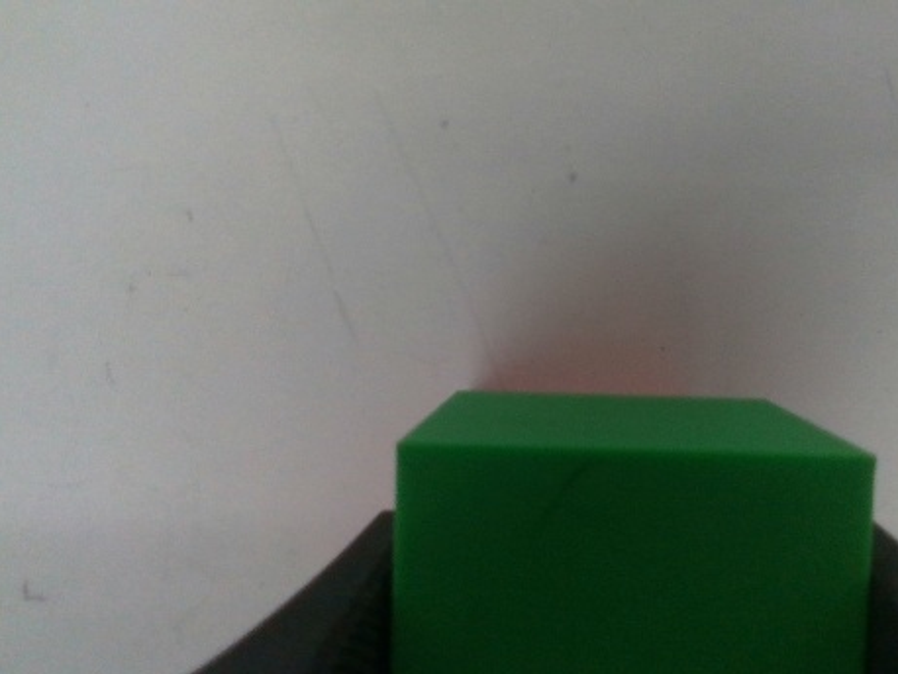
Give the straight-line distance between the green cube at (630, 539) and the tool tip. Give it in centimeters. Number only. 2.2
